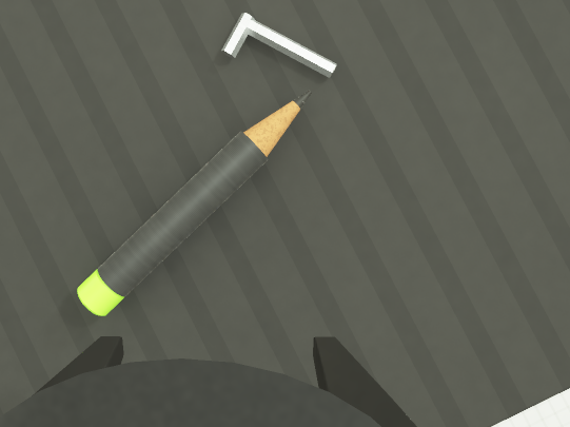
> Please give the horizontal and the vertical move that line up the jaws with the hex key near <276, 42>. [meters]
right: 0.019, up: 0.082
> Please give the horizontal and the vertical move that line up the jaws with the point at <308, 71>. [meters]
right: 0.032, up: 0.071
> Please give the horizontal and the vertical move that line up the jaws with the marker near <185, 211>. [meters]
left: 0.015, up: 0.022
